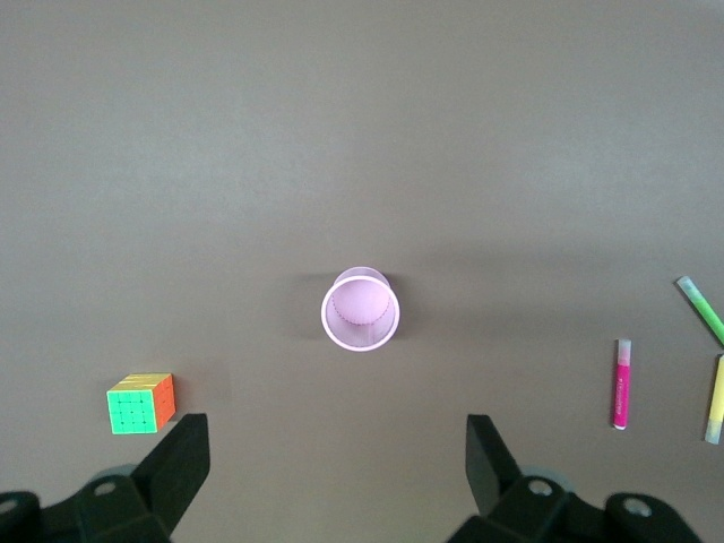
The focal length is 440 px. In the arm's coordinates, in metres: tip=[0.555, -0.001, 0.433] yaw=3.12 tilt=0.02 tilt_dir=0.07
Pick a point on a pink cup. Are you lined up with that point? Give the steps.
Pink cup: at (360, 309)
Spot straight below the gripper: (363, 294)
Error right in the image ≈ -0.005 m
Error up in the image ≈ -0.021 m
Image right, in the arm's axes = (cos(yaw), sin(yaw)) = (cos(3.12), sin(3.12)) = (-1.000, 0.022)
Image up, in the arm's axes = (-sin(yaw), cos(yaw)) = (-0.022, -1.000)
Move = error right × image right + error up × image up = -0.005 × (-1.000, 0.022) + (-0.021) × (-0.022, -1.000) = (0.005, 0.021) m
New position = tip + move = (0.555, -0.001) + (0.005, 0.021) = (0.560, 0.020) m
Distance to move = √(0.005² + 0.021²) = 0.022 m
Lined up (within 0.02 m)? 0.022 ≥ 0.02, so no
